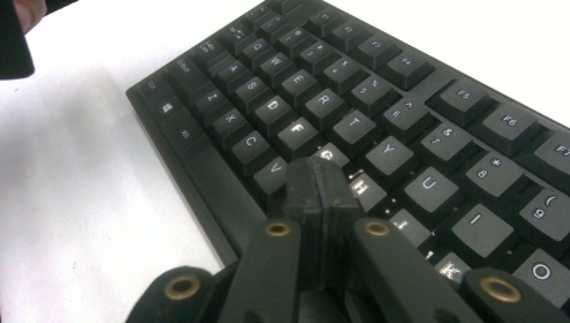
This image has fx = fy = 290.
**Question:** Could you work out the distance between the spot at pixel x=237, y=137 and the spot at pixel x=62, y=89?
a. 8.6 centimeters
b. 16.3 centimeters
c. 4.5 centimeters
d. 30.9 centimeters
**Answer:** b

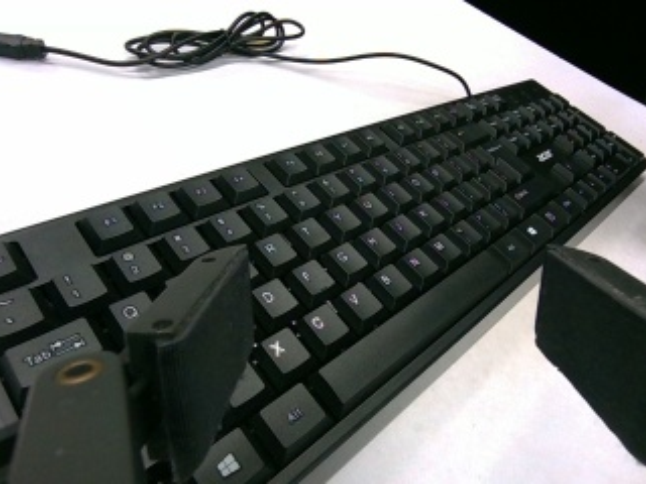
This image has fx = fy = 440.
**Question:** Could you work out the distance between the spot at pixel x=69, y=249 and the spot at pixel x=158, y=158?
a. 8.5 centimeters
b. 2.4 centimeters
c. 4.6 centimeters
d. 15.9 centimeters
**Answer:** a

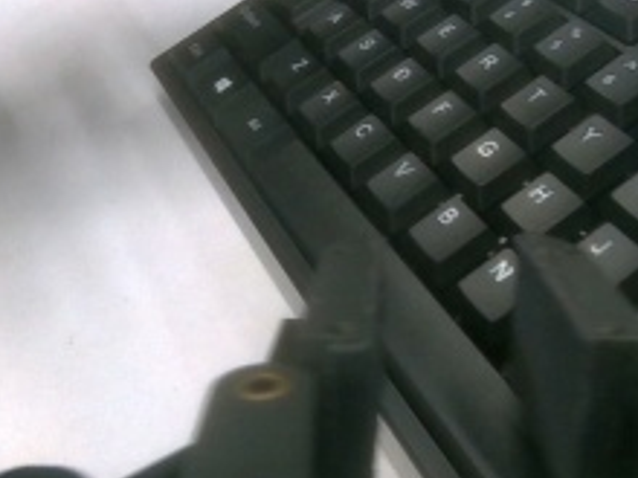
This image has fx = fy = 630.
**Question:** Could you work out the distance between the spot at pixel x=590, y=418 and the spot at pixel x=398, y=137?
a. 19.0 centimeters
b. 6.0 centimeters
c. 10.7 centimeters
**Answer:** c

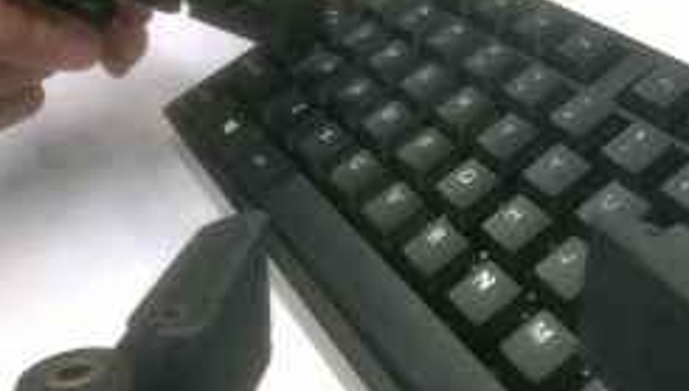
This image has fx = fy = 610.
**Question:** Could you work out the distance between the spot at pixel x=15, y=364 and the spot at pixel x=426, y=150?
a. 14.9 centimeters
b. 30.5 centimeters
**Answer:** a

